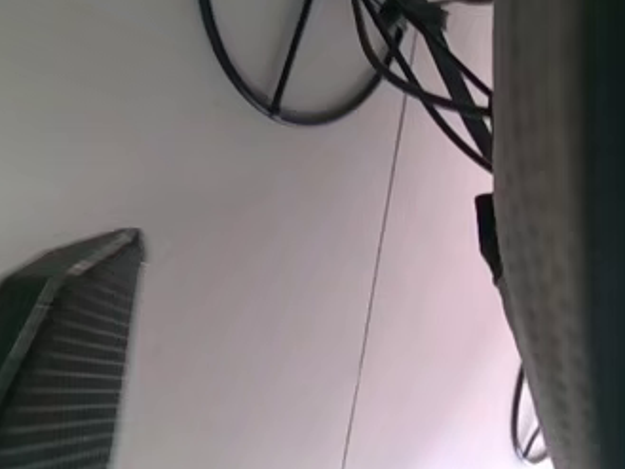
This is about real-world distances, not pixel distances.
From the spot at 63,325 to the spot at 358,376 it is 28.7 centimeters.
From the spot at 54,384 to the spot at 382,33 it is 23.0 centimeters.
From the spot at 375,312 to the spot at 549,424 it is 25.2 centimeters.
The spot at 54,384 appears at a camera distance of 7.0 centimeters.
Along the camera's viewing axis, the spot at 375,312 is 34.3 centimeters out.
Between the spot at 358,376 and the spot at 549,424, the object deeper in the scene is the spot at 358,376.
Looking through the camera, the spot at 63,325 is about 7.3 centimeters away.
